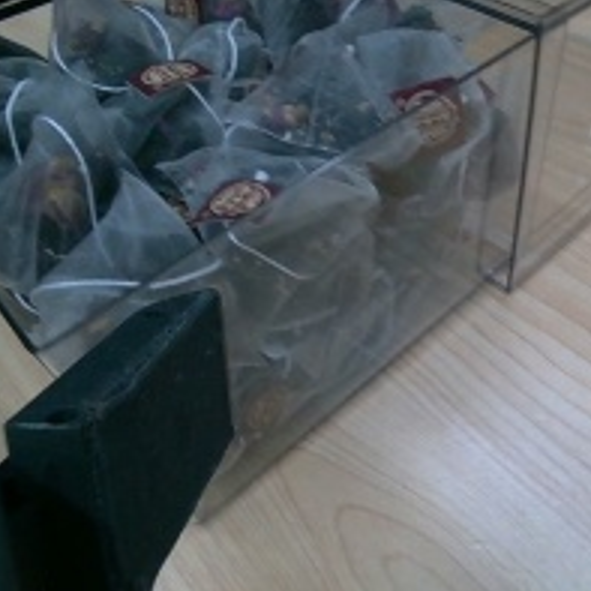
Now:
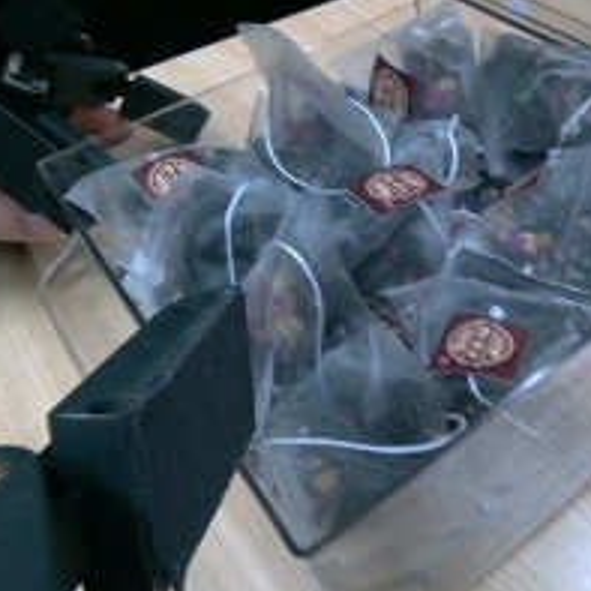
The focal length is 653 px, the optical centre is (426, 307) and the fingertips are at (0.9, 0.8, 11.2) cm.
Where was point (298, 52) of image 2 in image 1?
out of view
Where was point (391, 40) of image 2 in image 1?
out of view
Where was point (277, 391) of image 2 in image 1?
[56, 258]
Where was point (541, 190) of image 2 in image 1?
[297, 68]
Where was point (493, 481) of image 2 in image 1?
[273, 329]
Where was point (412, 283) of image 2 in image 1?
[184, 157]
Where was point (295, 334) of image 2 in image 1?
[71, 204]
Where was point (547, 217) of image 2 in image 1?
[304, 91]
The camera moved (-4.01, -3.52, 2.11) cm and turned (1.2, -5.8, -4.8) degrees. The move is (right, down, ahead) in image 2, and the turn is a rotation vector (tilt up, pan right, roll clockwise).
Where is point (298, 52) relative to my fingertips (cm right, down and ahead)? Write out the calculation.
In image 1: out of view, so can't triangulate
Depth ≈ 17.3 cm
Right of the camera = (x - centre x) · depth / focal length = (298 - 426) · 17.3 / 653 = -3.4 cm
Down from the camera = (y - centre y) · depth / focal length = (52 - 307) · 17.3 / 653 = -6.8 cm
From the fingertips = (right, down, depth) - fingertips = (-3.4, -6.8, 17.3) - (0.9, 0.8, 11.2) = (-4.3, -7.6, 6.1) cm
Is that point where the fingertips would close? no
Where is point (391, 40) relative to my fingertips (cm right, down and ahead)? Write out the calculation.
In image 1: out of view, so can't triangulate
Depth ≈ 21.4 cm
Right of the camera = (x - centre x) · depth / focal length = (391 - 426) · 21.4 / 653 = -1.1 cm
Down from the camera = (y - centre y) · depth / focal length = (40 - 307) · 21.4 / 653 = -8.8 cm
From the fingertips = (right, down, depth) - fingertips = (-1.1, -8.8, 21.4) - (0.9, 0.8, 11.2) = (-2.0, -9.6, 10.2) cm
Is that point where the fingertips would close? no
